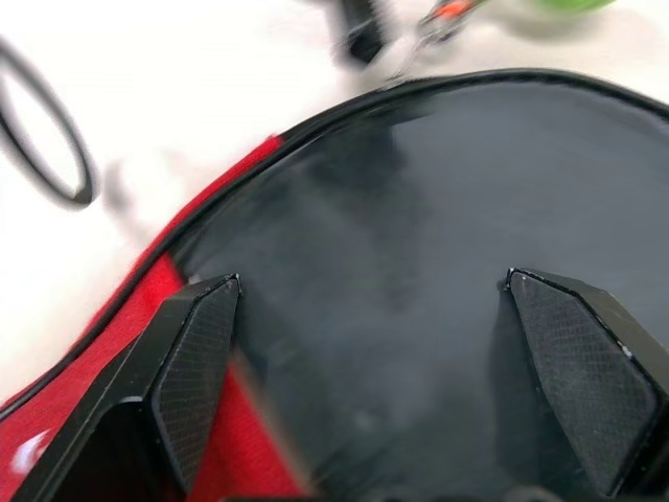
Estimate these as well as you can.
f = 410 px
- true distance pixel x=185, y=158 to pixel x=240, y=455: 9.0 cm
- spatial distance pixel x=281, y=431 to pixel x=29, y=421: 5.3 cm
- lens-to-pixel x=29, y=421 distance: 8.6 cm
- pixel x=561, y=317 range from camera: 8.0 cm
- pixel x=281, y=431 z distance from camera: 8.8 cm
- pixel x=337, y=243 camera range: 10.7 cm
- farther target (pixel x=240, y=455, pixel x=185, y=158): pixel x=185, y=158
